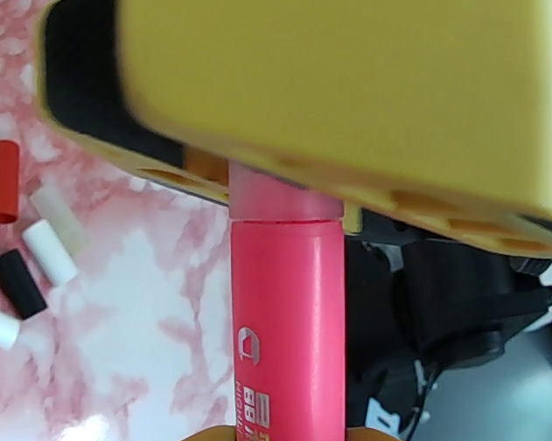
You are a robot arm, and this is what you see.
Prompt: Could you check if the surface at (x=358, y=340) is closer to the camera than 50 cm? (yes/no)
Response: yes

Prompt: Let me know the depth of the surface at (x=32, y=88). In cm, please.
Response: 30.0 cm

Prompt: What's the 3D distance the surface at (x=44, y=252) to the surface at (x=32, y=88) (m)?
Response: 0.098 m

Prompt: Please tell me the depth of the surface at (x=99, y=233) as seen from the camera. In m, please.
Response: 0.303 m

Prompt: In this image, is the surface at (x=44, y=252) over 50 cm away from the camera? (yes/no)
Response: no

